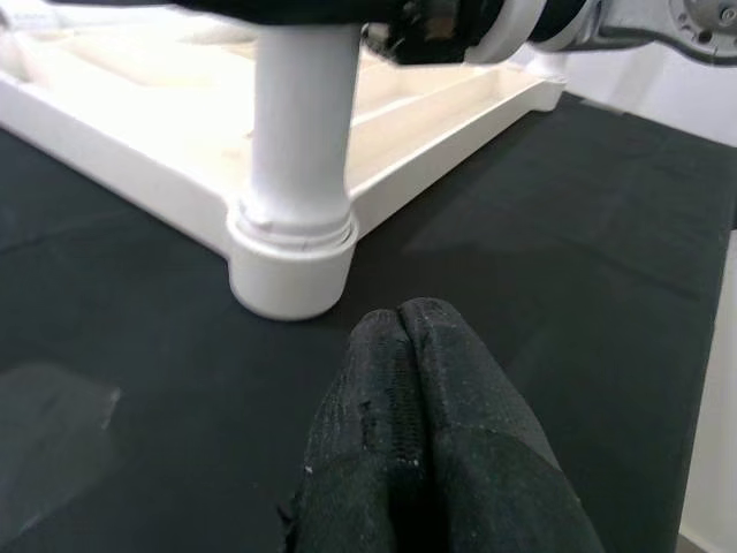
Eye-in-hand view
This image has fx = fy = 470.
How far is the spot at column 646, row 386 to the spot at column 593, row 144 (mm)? about 373 mm
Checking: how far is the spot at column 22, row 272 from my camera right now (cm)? about 23.5 cm
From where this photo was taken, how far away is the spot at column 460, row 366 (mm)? about 70 mm
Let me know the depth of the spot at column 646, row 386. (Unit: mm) about 242 mm
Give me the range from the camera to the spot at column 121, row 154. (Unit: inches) about 10.2 in
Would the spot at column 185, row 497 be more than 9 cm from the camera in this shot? yes
